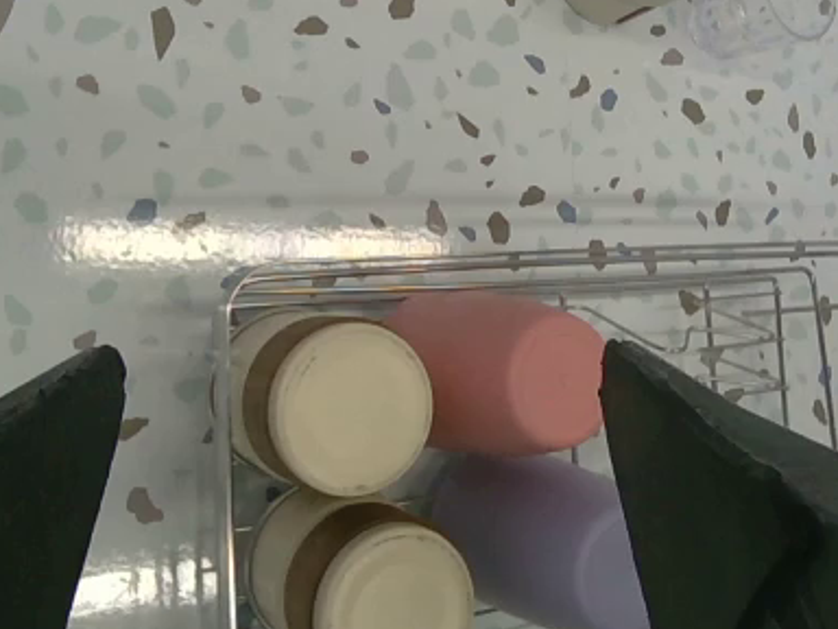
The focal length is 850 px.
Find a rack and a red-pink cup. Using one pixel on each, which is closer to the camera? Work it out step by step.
Rack: at (793, 328), depth ≈ 58.4 cm
Red-pink cup: at (511, 361), depth ≈ 32.6 cm
Depths: 32.6 < 58.4
Closer: red-pink cup
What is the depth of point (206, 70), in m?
0.425
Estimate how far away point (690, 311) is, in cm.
54.4
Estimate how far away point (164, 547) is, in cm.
38.7
